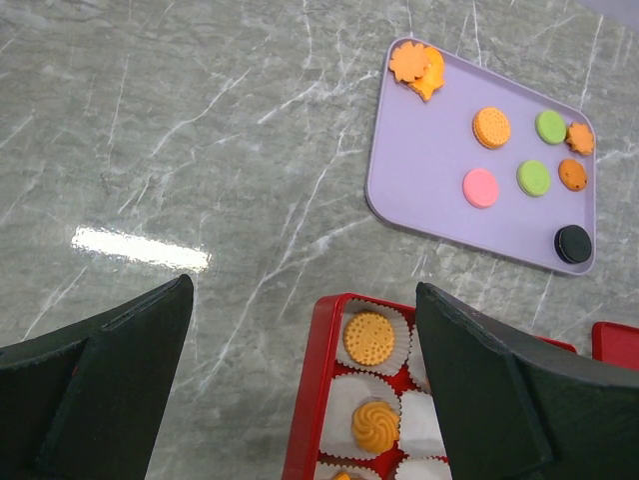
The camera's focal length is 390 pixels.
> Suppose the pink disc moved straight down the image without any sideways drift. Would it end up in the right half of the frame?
yes
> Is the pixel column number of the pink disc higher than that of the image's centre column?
yes
